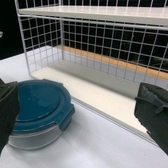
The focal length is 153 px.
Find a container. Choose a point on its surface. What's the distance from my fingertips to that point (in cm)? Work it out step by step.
Where the fingertips would meet: at (73, 92), depth ≈ 11.2 cm
Container: at (40, 108), depth ≈ 25.1 cm
Forward = object depth - fingertip depth = 25.1 - 11.2 = 13.9 cm
Right of the fingertips ≈ -4.3 cm
Down from the fingertips ≈ 3.3 cm
Distance = √(forward² + right² + down²) = √(13.9² + (-4.3)² + 3.3²) = 14.9 cm
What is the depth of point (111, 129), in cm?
29.3
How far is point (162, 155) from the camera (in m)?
0.24
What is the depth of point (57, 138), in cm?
27.9
